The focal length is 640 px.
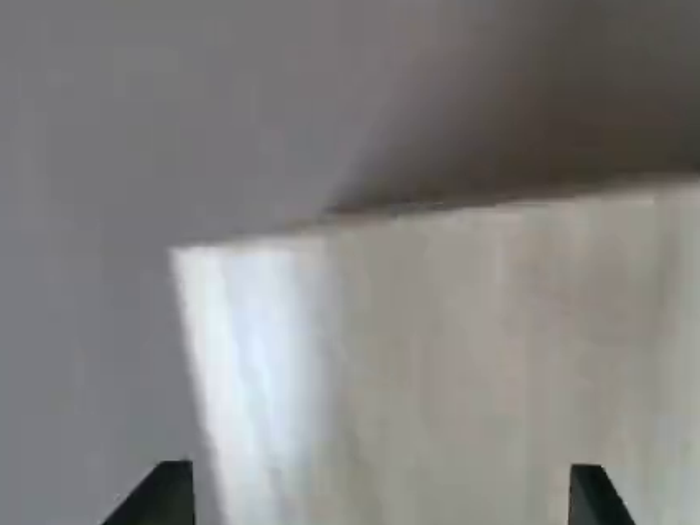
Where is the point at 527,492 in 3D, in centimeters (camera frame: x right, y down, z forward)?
(8.4, 10.9, 29.3)

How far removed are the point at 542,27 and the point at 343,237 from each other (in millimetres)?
258

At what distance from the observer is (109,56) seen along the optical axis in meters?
0.547

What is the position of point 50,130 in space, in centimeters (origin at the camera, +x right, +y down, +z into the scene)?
(-25.4, -11.3, 57.4)

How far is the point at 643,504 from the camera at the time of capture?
28.0 centimetres

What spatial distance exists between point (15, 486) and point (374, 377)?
50.0 cm

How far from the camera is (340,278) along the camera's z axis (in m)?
0.297

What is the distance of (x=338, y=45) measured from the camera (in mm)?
489

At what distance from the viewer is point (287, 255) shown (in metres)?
0.303

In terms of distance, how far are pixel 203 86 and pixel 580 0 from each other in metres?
0.296

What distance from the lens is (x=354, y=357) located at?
30.1cm

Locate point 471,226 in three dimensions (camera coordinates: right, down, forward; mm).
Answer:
(54, -16, 278)

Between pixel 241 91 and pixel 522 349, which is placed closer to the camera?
pixel 522 349

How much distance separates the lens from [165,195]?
1.806 ft

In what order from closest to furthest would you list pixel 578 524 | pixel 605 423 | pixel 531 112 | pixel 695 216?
pixel 578 524 → pixel 695 216 → pixel 605 423 → pixel 531 112

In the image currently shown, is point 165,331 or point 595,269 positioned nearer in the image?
point 595,269

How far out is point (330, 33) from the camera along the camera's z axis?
0.490 metres

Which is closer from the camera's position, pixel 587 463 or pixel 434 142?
pixel 587 463

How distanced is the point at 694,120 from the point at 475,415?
28.1 centimetres

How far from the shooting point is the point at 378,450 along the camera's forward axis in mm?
305

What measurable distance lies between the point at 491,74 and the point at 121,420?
43.7 cm

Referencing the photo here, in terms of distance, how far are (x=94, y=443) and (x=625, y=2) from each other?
0.576 meters

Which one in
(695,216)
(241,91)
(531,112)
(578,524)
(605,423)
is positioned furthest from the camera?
(241,91)
